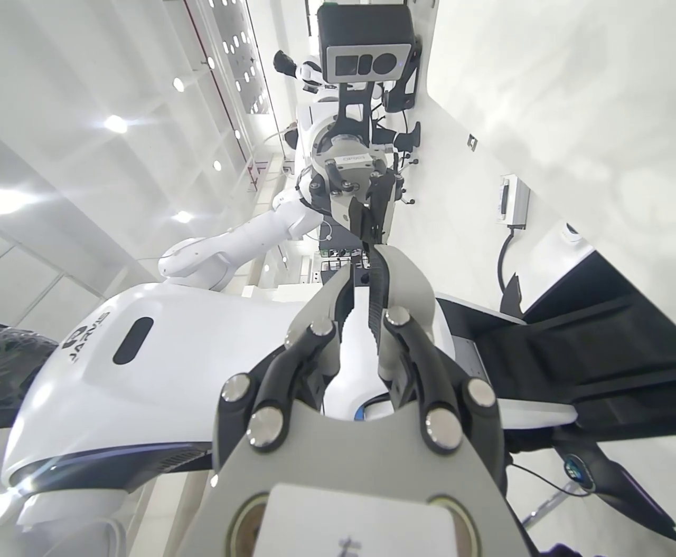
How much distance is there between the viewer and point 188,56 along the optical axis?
209.11 inches

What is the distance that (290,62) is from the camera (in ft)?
8.068

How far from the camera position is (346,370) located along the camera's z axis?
0.330 m

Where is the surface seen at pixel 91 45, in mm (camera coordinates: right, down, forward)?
(-4297, -3474, 3727)

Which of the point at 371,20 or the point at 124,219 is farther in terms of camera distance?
the point at 124,219

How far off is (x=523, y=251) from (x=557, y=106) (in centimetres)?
113.0

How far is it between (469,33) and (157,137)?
641.2 centimetres

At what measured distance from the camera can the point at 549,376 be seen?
0.524 meters

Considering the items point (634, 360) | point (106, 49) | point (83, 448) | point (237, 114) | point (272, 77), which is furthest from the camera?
point (237, 114)

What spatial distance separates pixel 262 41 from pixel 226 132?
2278mm

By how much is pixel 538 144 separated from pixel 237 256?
1.805 ft

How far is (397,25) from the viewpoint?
0.540 feet

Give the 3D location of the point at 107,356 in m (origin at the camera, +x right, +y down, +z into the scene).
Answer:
(-0.332, 0.127, 0.311)

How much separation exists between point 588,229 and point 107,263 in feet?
20.283

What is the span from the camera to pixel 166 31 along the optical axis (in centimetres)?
483.3

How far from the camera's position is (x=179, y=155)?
16.860 feet

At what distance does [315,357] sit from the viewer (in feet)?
0.252

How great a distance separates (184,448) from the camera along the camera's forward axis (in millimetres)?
311

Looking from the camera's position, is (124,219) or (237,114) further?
(237,114)

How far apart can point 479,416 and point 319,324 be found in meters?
0.055

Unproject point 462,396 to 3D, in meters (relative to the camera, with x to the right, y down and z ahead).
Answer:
(0.030, 0.040, 0.069)

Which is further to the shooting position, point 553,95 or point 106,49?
point 106,49

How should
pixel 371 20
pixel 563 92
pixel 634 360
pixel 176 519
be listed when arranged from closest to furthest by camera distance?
pixel 371 20, pixel 563 92, pixel 634 360, pixel 176 519
